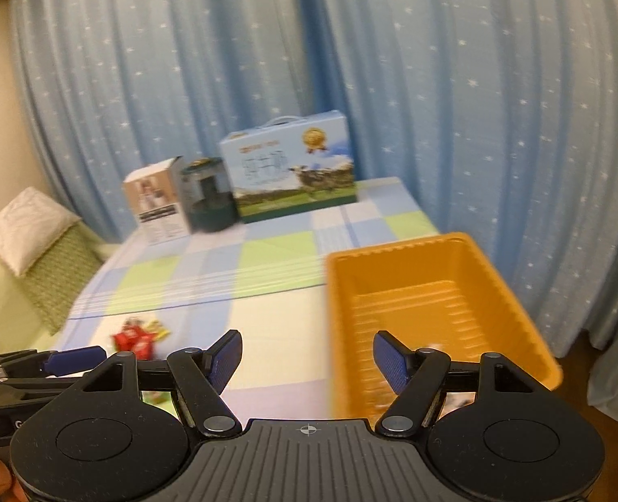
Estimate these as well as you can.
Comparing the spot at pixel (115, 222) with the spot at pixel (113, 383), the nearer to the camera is the spot at pixel (113, 383).
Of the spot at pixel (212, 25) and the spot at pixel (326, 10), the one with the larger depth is the spot at pixel (212, 25).
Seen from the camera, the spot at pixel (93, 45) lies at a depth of seventy-seven centimetres.
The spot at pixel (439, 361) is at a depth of eight centimetres.
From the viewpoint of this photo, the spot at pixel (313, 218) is sixty-seven centimetres away.
